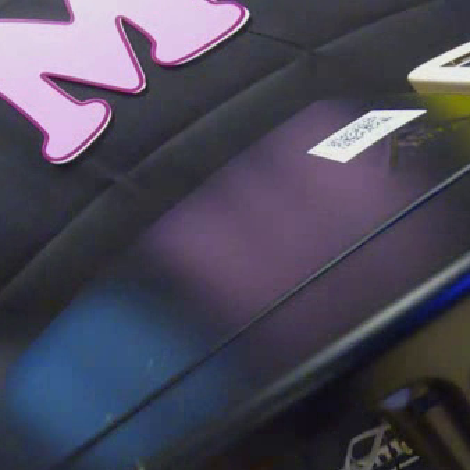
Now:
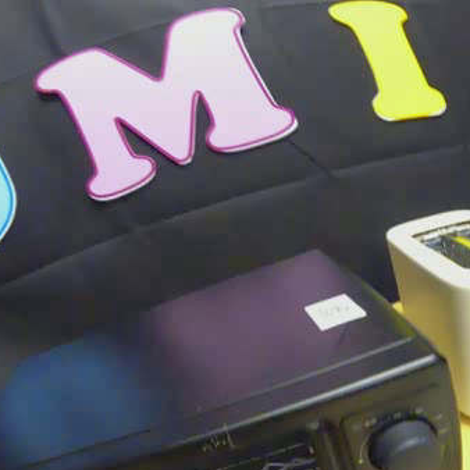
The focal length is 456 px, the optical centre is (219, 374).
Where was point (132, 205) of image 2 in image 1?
[102, 155]
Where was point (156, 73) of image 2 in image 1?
[63, 16]
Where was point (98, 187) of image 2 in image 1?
[55, 149]
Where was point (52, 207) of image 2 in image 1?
[16, 190]
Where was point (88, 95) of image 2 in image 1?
[1, 64]
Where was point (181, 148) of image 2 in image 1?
[128, 76]
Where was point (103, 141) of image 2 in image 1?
[39, 101]
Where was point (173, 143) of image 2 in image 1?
[117, 76]
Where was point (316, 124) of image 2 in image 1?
[271, 8]
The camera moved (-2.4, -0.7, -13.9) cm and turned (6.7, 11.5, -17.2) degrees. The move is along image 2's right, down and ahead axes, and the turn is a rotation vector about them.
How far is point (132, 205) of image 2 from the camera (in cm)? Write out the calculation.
In image 1: (102, 155)
Lens distortion: too large to triangulate
Depth by eye ≈ 65.7 cm
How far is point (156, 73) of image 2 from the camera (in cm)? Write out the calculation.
In image 1: (63, 16)
Lens distortion: too large to triangulate
Depth by eye ≈ 55.1 cm
